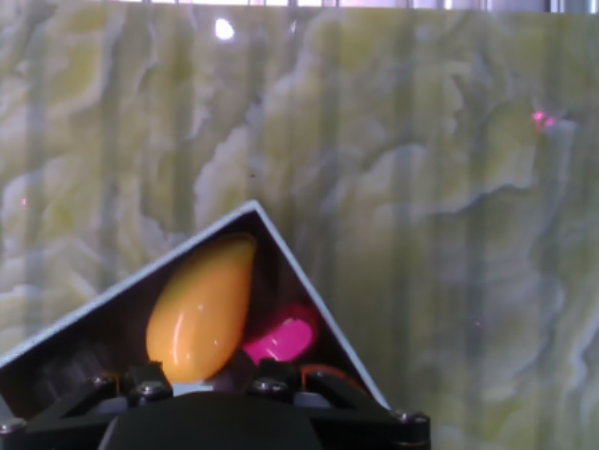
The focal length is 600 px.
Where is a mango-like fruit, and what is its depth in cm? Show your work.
Location: (196, 322)
Edges: (184, 382), (212, 242)
Apparent span = √((212 - 184)² + (382 - 242)²) = 143 px
Real span ≈ 6.9 cm
Distance from the camera = focal length · real span / apparent span = 600 · 6.9 / 143 = 29.0 cm
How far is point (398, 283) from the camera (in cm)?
32.3
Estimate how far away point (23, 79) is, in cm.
32.2
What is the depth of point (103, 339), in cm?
32.1
